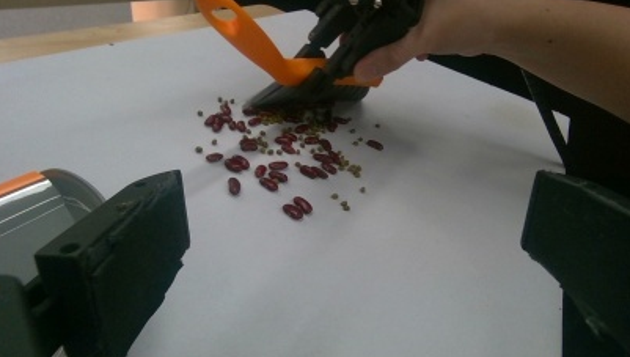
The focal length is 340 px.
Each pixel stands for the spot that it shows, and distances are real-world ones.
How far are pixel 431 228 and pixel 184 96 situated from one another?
261 millimetres

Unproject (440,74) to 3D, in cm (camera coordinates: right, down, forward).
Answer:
(20.5, -16.9, 55.1)

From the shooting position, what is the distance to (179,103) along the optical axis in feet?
1.077

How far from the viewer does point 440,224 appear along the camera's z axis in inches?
10.61

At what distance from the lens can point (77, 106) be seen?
293mm

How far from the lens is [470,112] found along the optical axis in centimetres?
45.5

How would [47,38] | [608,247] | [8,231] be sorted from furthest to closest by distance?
[47,38]
[8,231]
[608,247]

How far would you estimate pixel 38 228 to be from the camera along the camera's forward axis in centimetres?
19.5

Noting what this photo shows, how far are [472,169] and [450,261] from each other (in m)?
0.139

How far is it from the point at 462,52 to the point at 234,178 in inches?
8.42

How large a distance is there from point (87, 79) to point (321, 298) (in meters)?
0.305

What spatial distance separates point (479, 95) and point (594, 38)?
9.71 inches

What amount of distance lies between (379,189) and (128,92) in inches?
9.93

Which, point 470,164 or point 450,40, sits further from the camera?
point 470,164

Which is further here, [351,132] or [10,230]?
[351,132]

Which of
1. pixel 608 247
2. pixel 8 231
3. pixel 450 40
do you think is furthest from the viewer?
pixel 450 40

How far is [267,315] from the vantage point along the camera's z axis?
18.6 cm

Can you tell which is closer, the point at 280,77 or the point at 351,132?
the point at 280,77

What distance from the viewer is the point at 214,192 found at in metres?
0.248

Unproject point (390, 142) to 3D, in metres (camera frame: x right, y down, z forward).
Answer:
(0.078, -0.037, 0.352)

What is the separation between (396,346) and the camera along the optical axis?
0.610 feet

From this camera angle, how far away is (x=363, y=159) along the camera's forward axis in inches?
12.50

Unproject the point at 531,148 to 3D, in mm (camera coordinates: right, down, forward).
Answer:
(263, -36, 407)
